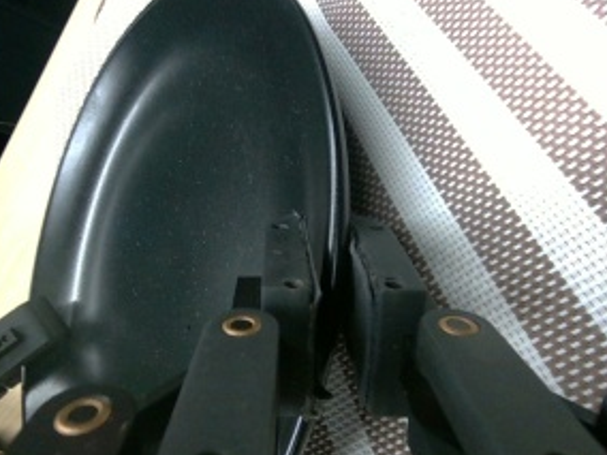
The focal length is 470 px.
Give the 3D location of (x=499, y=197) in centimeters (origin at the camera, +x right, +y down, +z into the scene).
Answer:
(4.2, -0.7, 10.2)

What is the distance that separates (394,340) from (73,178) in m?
0.222

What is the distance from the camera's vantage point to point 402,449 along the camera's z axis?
10.5 cm

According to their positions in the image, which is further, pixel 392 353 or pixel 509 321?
pixel 509 321

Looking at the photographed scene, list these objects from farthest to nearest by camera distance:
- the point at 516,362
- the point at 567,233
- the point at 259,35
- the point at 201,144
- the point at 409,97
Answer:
the point at 201,144 > the point at 259,35 > the point at 409,97 > the point at 567,233 > the point at 516,362

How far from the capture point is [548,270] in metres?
0.093

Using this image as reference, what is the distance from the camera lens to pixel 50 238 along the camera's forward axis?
0.240m

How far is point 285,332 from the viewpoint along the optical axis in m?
0.076

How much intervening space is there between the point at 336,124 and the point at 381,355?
0.047m

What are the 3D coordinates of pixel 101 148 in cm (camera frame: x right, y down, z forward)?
(-10.6, -4.2, 23.9)

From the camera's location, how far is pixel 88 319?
0.222 meters

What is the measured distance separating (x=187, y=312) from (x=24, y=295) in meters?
0.230

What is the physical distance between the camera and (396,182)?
12.1 cm

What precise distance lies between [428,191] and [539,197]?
0.083 feet

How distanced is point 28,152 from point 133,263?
27.2 centimetres

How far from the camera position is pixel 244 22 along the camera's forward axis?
16.6cm

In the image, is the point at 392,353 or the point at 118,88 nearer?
the point at 392,353

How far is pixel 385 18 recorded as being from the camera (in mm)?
134

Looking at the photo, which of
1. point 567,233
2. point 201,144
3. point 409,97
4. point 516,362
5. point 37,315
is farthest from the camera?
point 37,315

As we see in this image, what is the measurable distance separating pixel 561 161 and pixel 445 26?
0.157ft

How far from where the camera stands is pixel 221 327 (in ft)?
0.226

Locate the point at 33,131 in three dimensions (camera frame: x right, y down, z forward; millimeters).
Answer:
(-246, -88, 409)

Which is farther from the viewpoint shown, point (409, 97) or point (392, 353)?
point (409, 97)
